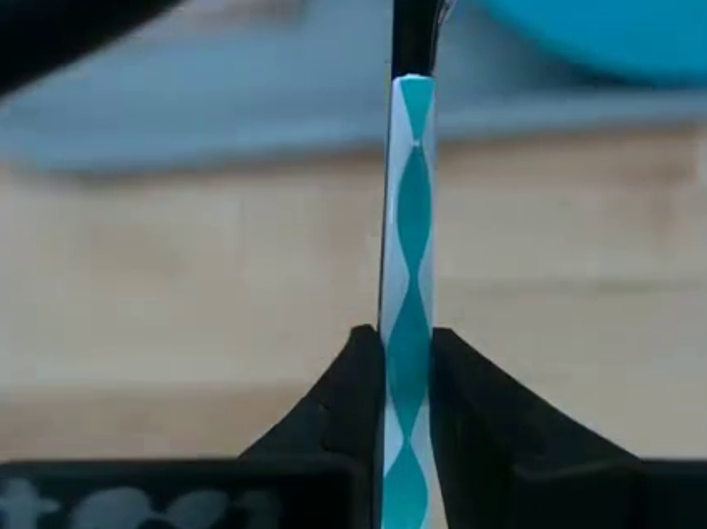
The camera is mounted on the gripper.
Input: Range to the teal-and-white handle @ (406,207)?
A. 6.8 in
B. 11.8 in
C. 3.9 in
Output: C.
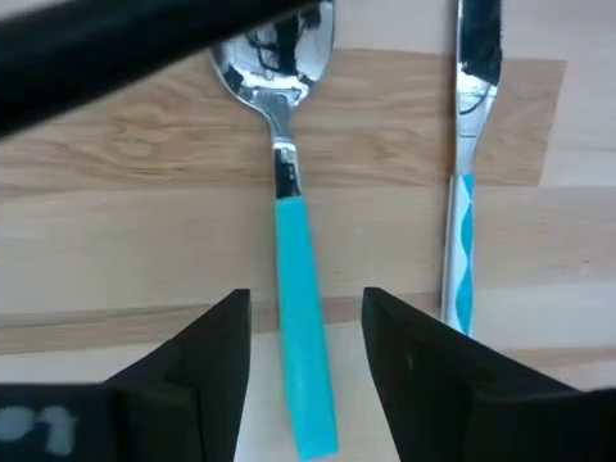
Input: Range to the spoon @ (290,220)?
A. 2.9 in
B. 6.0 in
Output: B.
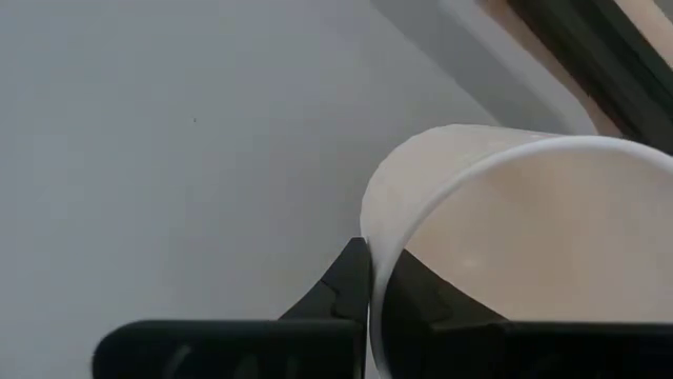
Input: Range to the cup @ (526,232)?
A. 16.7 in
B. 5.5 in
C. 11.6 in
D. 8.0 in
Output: B.
